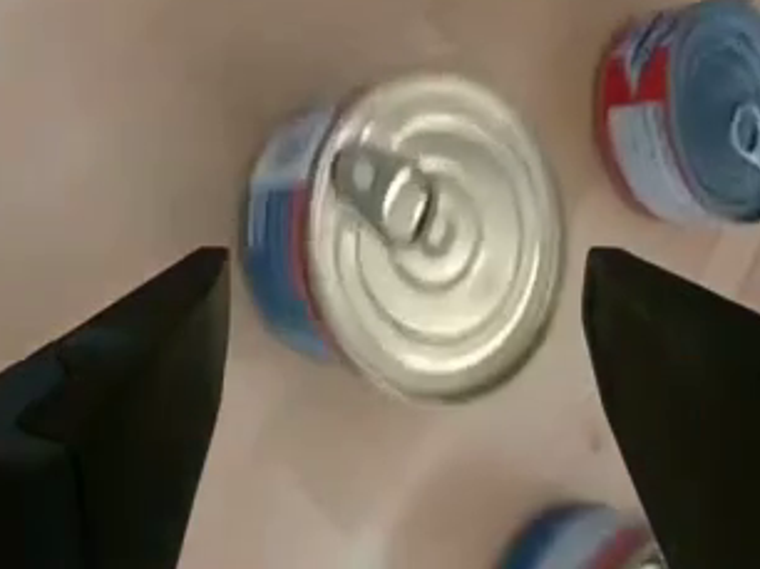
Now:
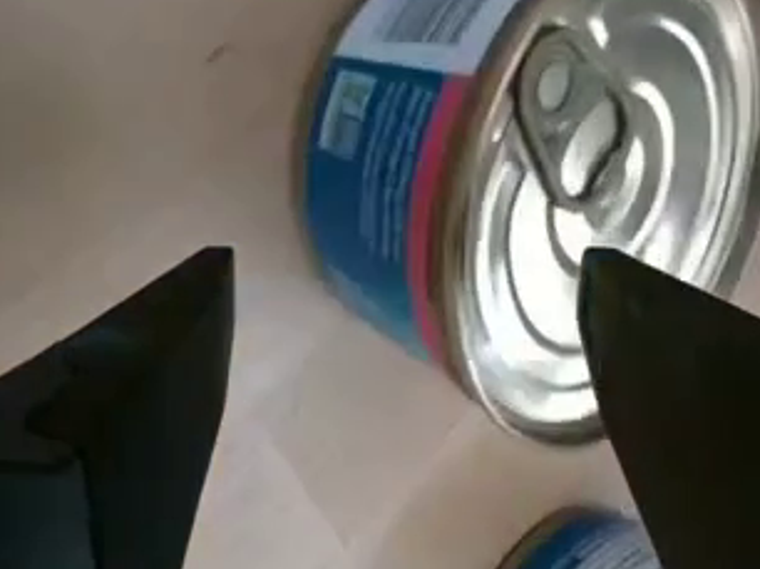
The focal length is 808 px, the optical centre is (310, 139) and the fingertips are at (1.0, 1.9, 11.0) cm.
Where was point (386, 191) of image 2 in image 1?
[282, 263]
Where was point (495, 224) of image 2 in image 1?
[350, 267]
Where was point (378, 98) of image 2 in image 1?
[270, 207]
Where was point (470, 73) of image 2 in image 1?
[304, 182]
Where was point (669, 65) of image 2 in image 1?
[455, 149]
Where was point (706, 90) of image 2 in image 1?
[493, 157]
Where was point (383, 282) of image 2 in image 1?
[300, 324]
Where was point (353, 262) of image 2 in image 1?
[284, 316]
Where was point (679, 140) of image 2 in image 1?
[482, 192]
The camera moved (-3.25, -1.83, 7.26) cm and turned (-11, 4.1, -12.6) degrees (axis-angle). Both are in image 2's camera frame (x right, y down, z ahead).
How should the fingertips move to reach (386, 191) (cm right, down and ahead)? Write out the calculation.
Match in image 1: (282, 263)
Lens distortion: small
Corrected for the turn = (282, 263) rotated by (11, -4.1, 12.6) degrees = (215, 93)
Shift in x = 215 − 386 = -171 px
Pixels from centre = 215 − 310 = -95 px
Depth = (focal length × move right − pixels from centre × move ahead) / shift = (808 × (-3.25) − (-95) × 7.26) / (-171) = (-2626 − (-689.7)) / (-171) = -1936.3 / (-171) = 11.3 cm
Right of the camera = (x − centre x) × depth / focal length = (386 − 310) × 11.3 / 808 = 1.1 cm
Down from the camera = (y − centre y) × depth / focal length = (191 − 139) × 11.3 / 808 = 0.7 cm
Offset = (right, down, depth) − fingertips = (1.1, 0.7, 11.3) − (1.0, 1.9, 11.0) = (0.1, -1.2, 0.3) cm
Would the fingertips close on that exact spot? maybe
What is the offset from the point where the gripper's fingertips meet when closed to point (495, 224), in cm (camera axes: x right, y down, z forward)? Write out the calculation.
Match in image 1: (350, 267)
Lens distortion: small
Corrected for the turn = (350, 267) rotated by (11, -4.1, 12.6) degrees = (281, 111)
Shift in x = 281 − 495 = -214 px
Pixels from centre = 281 − 310 = -29 px
Depth = (focal length × move right − pixels from centre × move ahead) / shift = (808 × (-3.25) − (-29) × 7.26) / (-214) = (-2626 − (-210.54)) / (-214) = -2415.46 / (-214) = 11.3 cm
Right of the camera = (x − centre x) × depth / focal length = (495 − 310) × 11.3 / 808 = 2.6 cm
Down from the camera = (y − centre y) × depth / focal length = (224 − 139) × 11.3 / 808 = 1.2 cm
Offset = (right, down, depth) − fingertips = (2.6, 1.2, 11.3) − (1.0, 1.9, 11.0) = (1.6, -0.7, 0.3) cm
Would the fingertips close on that exact spot? maybe
